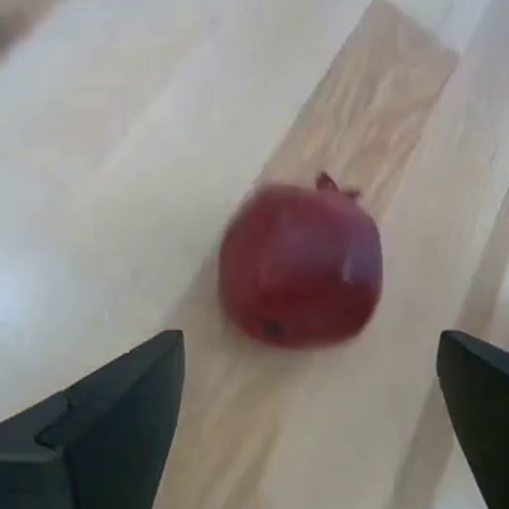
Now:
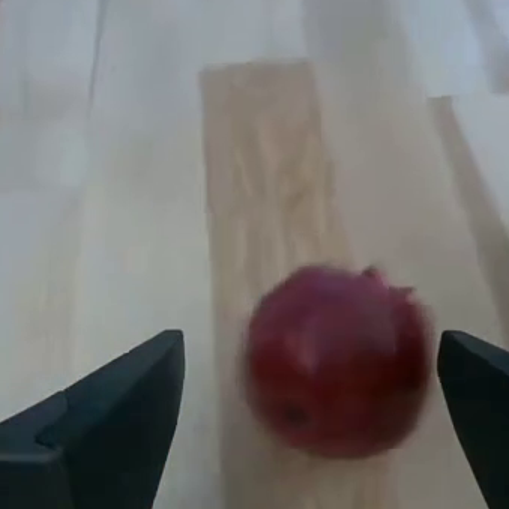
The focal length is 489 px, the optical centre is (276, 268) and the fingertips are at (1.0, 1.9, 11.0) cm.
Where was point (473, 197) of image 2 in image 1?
[496, 251]
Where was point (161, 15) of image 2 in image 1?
out of view
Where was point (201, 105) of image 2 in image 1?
[358, 24]
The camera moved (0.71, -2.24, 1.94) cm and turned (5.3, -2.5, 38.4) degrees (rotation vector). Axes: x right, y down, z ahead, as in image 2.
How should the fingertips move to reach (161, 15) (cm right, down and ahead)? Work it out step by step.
Same point in image 1: out of view, so can't triangulate
Estimated depth ≈ 21.4 cm
Right of the camera = (x - centre x) × depth / focal length = (161 - 276) × 21.4 / 489 = -5.0 cm
Down from the camera = (y - centre y) × depth / focal length = (15 - 268) × 21.4 / 489 = -11.1 cm
From the fingertips = (right, down, depth) - fingertips = (-5.0, -11.1, 21.4) - (1.0, 1.9, 11.0) = (-6.0, -13.0, 10.4) cm
Is that point where the fingertips would close? no
